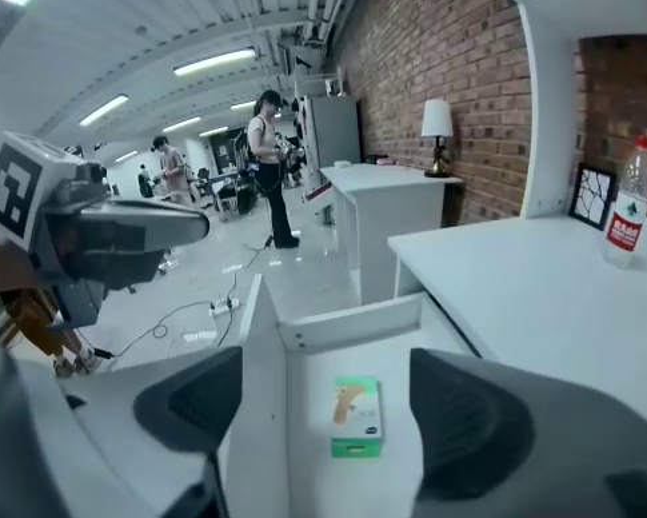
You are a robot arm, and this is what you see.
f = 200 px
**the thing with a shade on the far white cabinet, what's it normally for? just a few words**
Lighting up a room

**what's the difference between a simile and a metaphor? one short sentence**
A simile compares things using "like" or "as", while a metaphor says one thing is another.

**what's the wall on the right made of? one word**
Brick

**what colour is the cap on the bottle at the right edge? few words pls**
Red

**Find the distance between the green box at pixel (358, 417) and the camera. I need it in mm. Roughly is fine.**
260 millimeters

